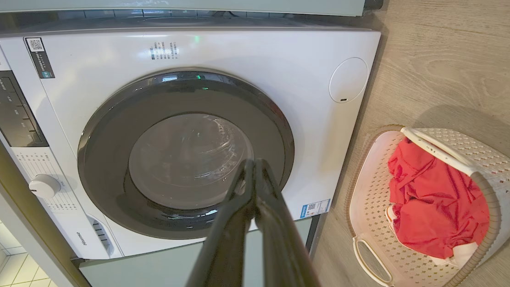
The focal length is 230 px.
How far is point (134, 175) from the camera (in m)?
0.542
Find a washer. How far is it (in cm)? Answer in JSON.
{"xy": [131, 104], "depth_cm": 41.1}
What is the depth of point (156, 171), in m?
0.563
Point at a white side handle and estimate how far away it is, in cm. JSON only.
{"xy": [446, 153], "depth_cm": 29.7}
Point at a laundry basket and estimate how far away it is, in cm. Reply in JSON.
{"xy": [419, 277], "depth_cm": 40.5}
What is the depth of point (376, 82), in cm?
59.3
